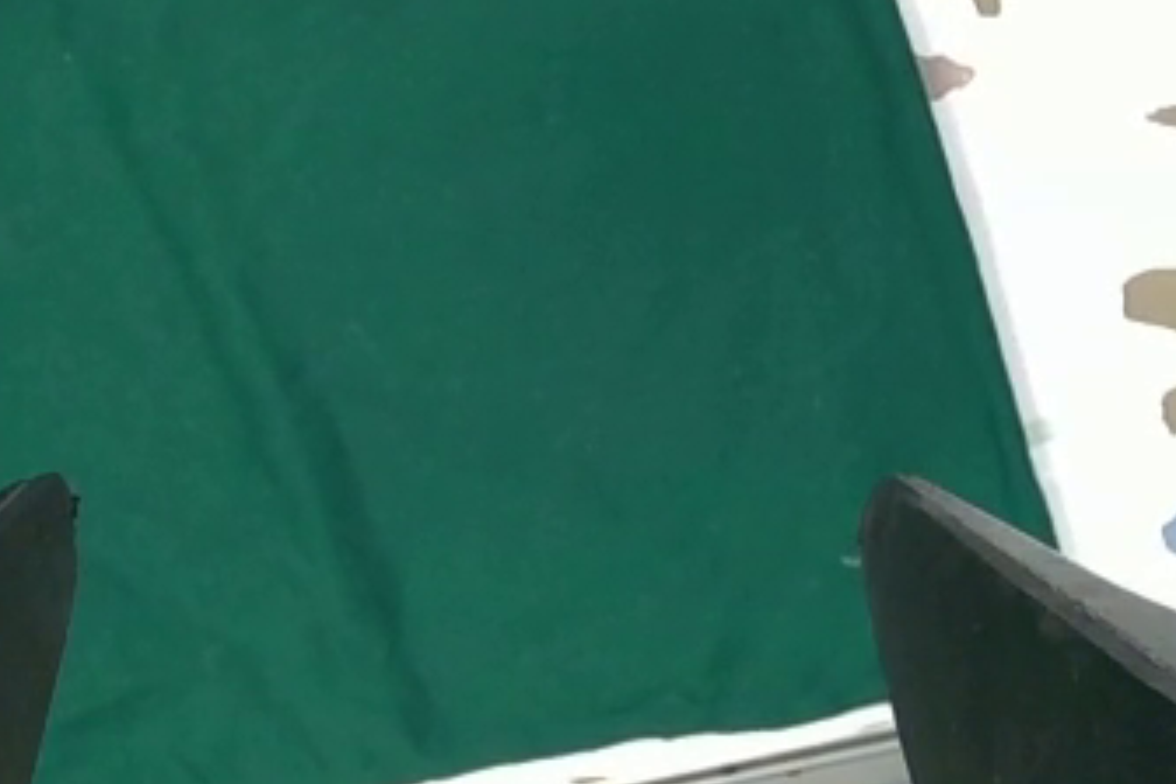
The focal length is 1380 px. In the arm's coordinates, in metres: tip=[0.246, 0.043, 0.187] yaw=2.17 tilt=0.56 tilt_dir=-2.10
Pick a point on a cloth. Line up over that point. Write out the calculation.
Cloth: pixel (208, 1)
Where the gripper would land: (677, 144)
Error right in the image ≈ -0.110 m
Error up in the image ≈ 0.028 m
Image right, in the arm's axes = (cos(yaw), sin(yaw)) = (cos(2.17), sin(2.17)) = (-0.564, 0.826)
Image up, in the arm's axes = (-sin(yaw), cos(yaw)) = (-0.826, -0.564)
Move = error right × image right + error up × image up = -0.110 × (-0.564, 0.826) + 0.028 × (-0.826, -0.564) = (0.039, -0.107) m
Goal = tip + move = (0.246, 0.043) + (0.039, -0.107) = (0.285, -0.064) m
Length of the move = √(0.039² + (-0.107)²) = 0.114 m
Already lined up (within 0.02 m)? 0.114 ≥ 0.02, so no
